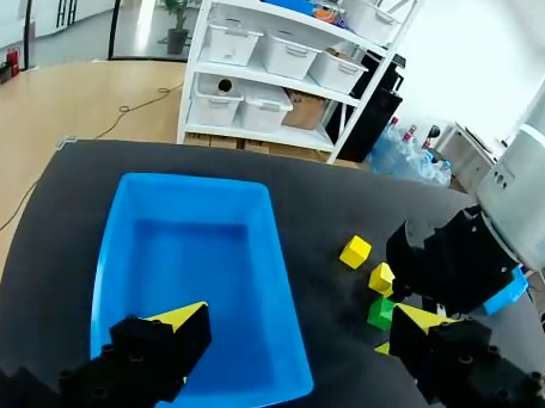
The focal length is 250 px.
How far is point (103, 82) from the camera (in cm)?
158.1
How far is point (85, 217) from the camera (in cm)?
23.5
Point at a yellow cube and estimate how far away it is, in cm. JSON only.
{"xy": [355, 252], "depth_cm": 34.1}
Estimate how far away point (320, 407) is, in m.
0.209
